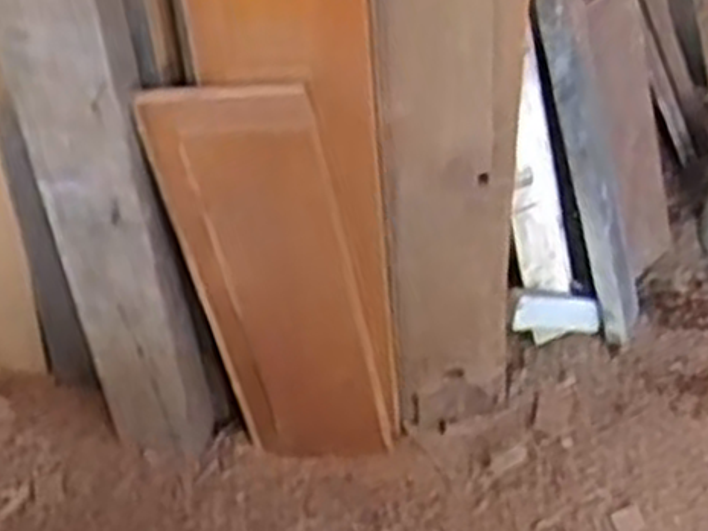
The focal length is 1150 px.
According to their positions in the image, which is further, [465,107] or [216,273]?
[216,273]

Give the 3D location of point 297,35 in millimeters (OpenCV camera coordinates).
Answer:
(-53, -224, 1118)

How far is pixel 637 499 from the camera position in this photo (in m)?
1.501

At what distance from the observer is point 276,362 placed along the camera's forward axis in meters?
1.424

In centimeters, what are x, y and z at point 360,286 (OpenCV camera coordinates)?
(1.0, 2.4, 135.3)

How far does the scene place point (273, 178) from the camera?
123.1cm

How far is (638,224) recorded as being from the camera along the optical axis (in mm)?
1638

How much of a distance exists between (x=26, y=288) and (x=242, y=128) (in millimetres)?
551

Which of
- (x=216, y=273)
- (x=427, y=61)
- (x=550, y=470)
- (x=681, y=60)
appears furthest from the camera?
(x=681, y=60)

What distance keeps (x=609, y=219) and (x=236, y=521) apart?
63.5 centimetres

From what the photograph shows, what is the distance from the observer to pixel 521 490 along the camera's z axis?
1515 millimetres

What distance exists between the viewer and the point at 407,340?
146.5 centimetres

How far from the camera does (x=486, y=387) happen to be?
61.05 inches

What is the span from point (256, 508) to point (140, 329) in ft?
0.963

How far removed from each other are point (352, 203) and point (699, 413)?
62.9 cm

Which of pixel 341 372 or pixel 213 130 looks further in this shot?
pixel 341 372

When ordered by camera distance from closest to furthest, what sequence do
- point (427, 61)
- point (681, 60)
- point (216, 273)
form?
point (427, 61) → point (216, 273) → point (681, 60)

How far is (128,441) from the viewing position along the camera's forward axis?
1603 mm

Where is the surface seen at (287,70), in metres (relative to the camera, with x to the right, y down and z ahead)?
(-0.064, -0.194, 1.144)

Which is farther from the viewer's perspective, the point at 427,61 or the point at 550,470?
the point at 550,470

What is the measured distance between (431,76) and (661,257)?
27.29 inches

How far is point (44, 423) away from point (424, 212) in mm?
657

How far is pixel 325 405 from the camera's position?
1.479 metres
